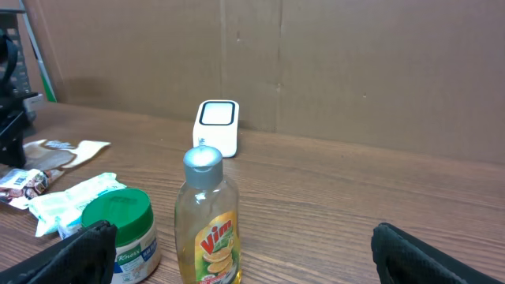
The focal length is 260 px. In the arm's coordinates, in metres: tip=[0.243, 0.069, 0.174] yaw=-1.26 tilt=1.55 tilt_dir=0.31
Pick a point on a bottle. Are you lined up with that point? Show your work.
Bottle: at (207, 237)
Where the gripper would land if lowered straight down: below the image
Error right in the image ≈ -0.034 m
Error up in the image ≈ 0.086 m
Image right, in the arm's axes = (cos(yaw), sin(yaw)) = (cos(-1.26), sin(-1.26)) = (0.306, -0.952)
Image up, in the arm's axes = (-sin(yaw), cos(yaw)) = (0.952, 0.306)
Move = error right × image right + error up × image up = -0.034 × (0.306, -0.952) + 0.086 × (0.952, 0.306) = (0.071, 0.059) m
New position = tip + move = (0.243, 0.069) + (0.071, 0.059) = (0.314, 0.128) m
Distance to move = √(0.071² + 0.059²) = 0.092 m
Lined up (within 0.02 m)? 0.092 ≥ 0.02, so no
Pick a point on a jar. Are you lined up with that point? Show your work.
Jar: at (121, 207)
Where the gripper would land if lowered straight down: below the image
Error right in the image ≈ -0.132 m
Error up in the image ≈ 0.135 m
Image right, in the arm's axes = (cos(yaw), sin(yaw)) = (cos(-1.26), sin(-1.26)) = (0.306, -0.952)
Image up, in the arm's axes = (-sin(yaw), cos(yaw)) = (0.952, 0.306)
Move = error right × image right + error up × image up = -0.132 × (0.306, -0.952) + 0.135 × (0.952, 0.306) = (0.088, 0.167) m
New position = tip + move = (0.243, 0.069) + (0.088, 0.167) = (0.331, 0.236) m
Distance to move = √(0.088² + 0.167²) = 0.189 m
Lined up (within 0.02 m)? 0.189 ≥ 0.02, so no
